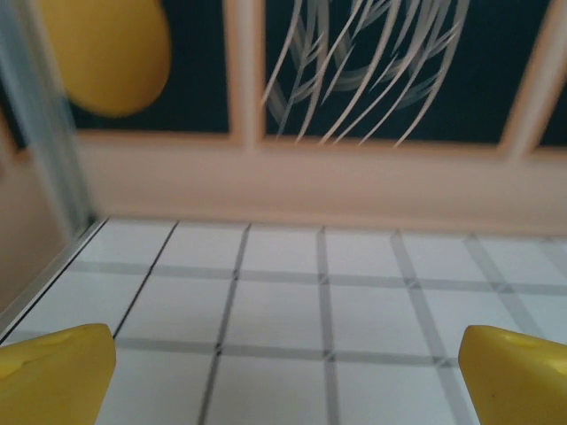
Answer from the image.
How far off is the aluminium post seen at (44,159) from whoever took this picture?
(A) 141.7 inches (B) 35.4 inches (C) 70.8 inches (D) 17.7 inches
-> (D) 17.7 inches
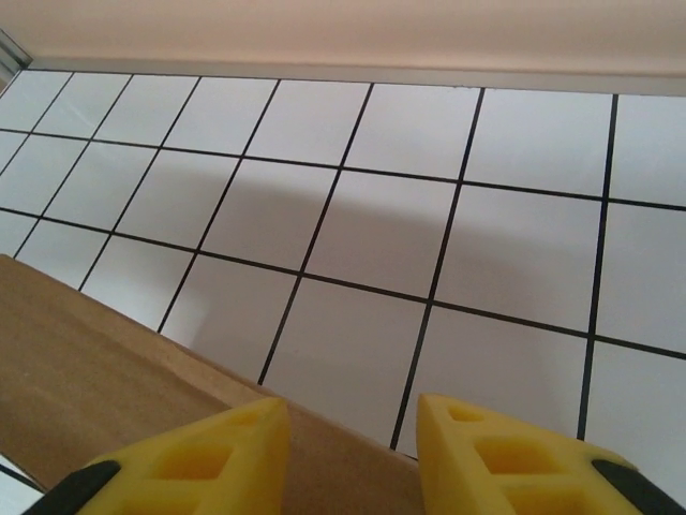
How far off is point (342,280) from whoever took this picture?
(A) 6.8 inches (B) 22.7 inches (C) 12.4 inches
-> (C) 12.4 inches
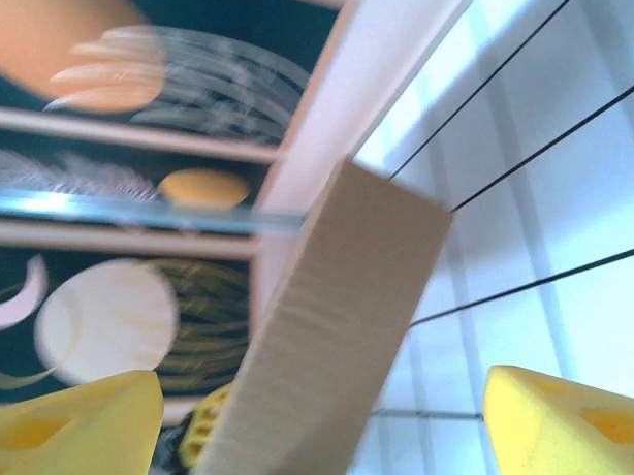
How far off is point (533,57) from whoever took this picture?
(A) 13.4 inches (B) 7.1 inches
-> (A) 13.4 inches
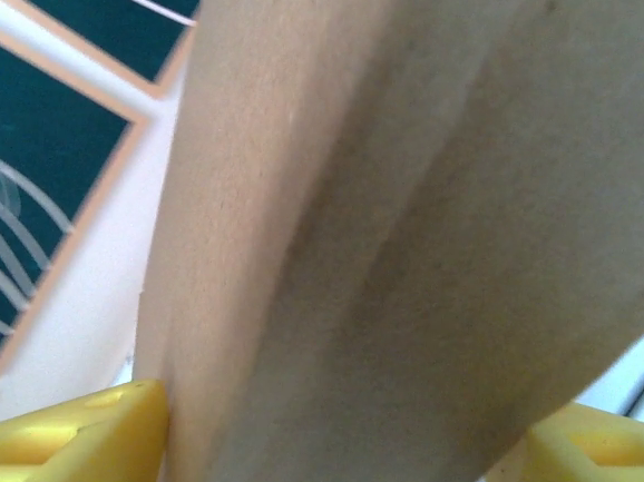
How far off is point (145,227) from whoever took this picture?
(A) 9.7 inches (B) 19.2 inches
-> (B) 19.2 inches
